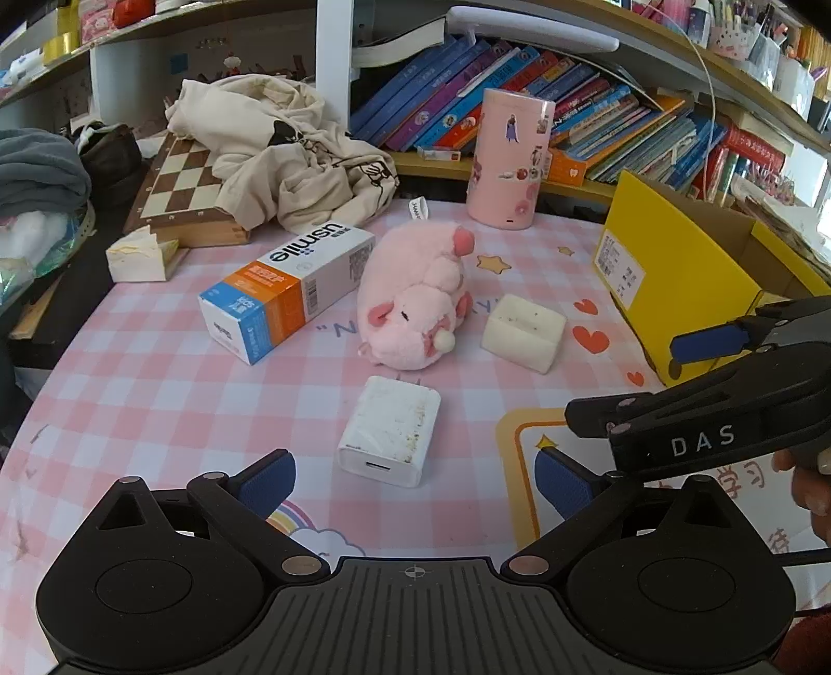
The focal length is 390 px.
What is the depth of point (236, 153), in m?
0.326
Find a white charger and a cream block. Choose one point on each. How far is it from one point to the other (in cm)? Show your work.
White charger: at (388, 431), depth ≈ 19.2 cm
Cream block: at (523, 333), depth ≈ 25.7 cm
Difference across the image ≈ 10.2 cm
Depth difference = 25.7 - 19.2 = 6.5 cm
Total distance = sqrt(difference across the image^2 + depth difference^2) = sqrt(10.2^2 + 6.5^2) = 12.1 cm
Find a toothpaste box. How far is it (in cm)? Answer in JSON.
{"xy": [286, 291], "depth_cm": 25.1}
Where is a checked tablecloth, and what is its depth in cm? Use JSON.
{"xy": [156, 405], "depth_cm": 21.7}
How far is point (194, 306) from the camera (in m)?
0.292
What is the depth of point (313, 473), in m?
0.200
